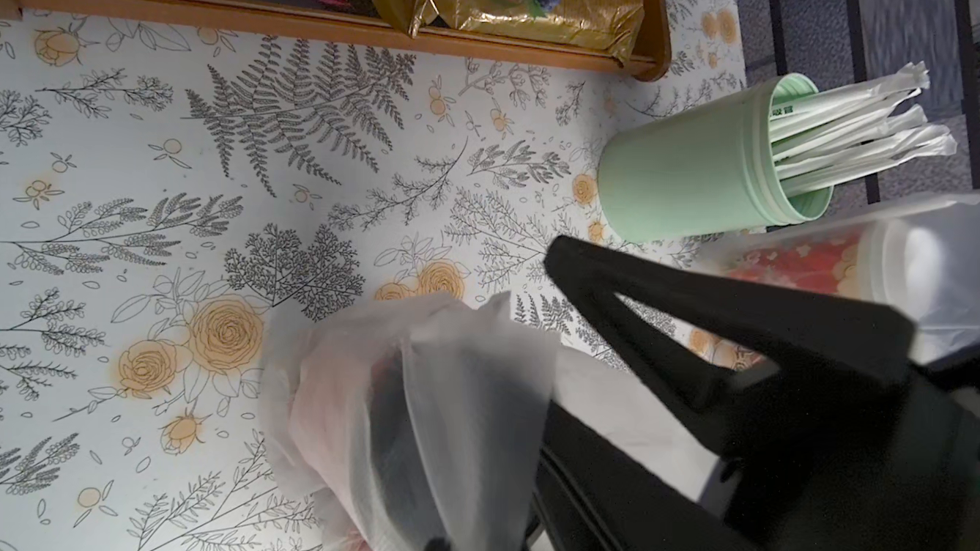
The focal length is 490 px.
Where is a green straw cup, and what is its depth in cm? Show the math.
Location: (688, 179)
Endpoints: (702, 105), (722, 231)
Size in the image = sqrt((722 - 702)**2 + (231 - 105)**2) = 128 px
True size ~ 9.6 cm
Depth = focal length * true size / size in the image = 490 * 9.6 / 128 = 36.8 cm
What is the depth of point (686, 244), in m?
0.539
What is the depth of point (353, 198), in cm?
33.5
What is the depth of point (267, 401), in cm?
30.0
